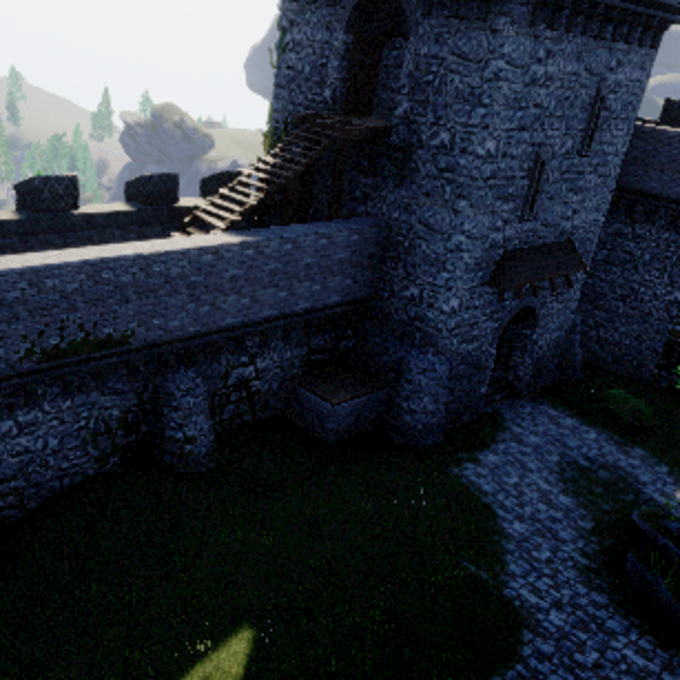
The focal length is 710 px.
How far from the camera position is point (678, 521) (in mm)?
19187

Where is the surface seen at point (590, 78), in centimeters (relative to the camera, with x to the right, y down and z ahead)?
(810, -833, 2534)

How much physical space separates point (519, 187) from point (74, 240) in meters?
14.3

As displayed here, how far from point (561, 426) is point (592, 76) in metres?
12.2

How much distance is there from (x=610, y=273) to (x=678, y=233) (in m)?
3.38

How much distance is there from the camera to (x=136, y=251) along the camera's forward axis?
730 inches

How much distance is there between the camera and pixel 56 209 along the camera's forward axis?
20.9 meters

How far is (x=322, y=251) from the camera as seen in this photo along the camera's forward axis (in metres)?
23.4

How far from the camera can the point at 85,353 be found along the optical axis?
18165 millimetres

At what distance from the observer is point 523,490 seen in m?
22.9

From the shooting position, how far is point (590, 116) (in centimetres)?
2619

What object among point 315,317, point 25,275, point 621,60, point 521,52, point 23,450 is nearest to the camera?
point 25,275

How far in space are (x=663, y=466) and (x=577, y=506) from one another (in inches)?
203

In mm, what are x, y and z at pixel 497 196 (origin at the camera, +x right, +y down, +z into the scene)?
(4921, -4389, 23861)

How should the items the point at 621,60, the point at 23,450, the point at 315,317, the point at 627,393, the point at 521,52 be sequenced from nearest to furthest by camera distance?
the point at 23,450
the point at 521,52
the point at 315,317
the point at 621,60
the point at 627,393

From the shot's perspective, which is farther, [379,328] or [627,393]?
[627,393]

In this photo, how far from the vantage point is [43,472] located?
1893 centimetres

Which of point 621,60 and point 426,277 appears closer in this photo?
point 426,277

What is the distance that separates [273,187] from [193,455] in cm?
852

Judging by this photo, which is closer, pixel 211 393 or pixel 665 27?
pixel 211 393

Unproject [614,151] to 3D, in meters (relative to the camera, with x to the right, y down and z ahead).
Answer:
(10.19, -6.79, 28.63)

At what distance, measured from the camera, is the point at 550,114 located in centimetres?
2436

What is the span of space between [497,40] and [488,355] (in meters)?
10.7
